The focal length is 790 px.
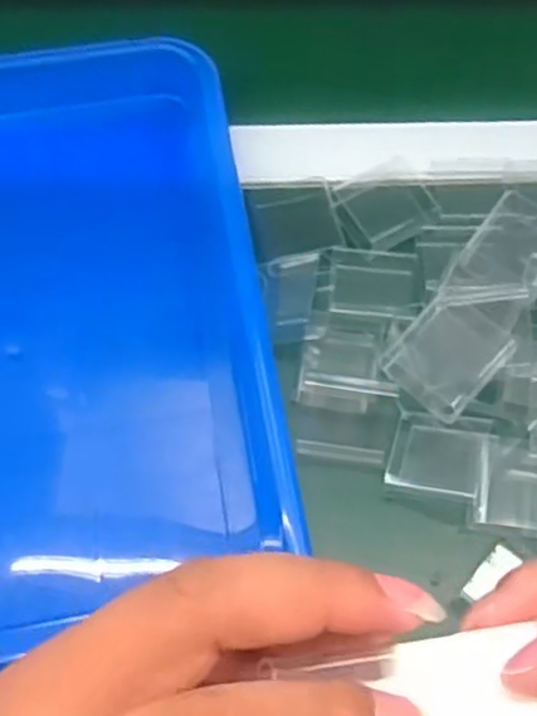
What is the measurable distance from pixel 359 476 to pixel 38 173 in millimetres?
246

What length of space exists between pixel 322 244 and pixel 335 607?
0.914ft

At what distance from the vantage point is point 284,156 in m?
0.448

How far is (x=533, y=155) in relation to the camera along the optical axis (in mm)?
451

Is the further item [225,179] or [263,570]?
[225,179]

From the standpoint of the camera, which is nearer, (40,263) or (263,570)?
(263,570)

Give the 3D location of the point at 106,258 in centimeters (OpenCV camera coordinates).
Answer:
(-8.8, -5.3, 43.5)

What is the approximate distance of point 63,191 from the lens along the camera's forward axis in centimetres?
44.9

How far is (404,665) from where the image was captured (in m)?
0.171

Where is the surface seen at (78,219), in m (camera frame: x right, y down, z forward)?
(-0.104, -0.075, 0.442)

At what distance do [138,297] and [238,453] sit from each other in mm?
105

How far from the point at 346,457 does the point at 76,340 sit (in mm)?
153

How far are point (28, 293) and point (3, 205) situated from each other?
0.055 m

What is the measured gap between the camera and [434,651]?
174 mm

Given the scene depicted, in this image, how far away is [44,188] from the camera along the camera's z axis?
449 mm

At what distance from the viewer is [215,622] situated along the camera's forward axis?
16.3 centimetres

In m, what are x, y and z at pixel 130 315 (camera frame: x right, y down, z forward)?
(-0.072, -0.022, 0.420)

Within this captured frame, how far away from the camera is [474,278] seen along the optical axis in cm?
40.1

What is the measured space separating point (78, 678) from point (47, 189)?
13.35 inches

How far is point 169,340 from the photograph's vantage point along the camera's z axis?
413mm
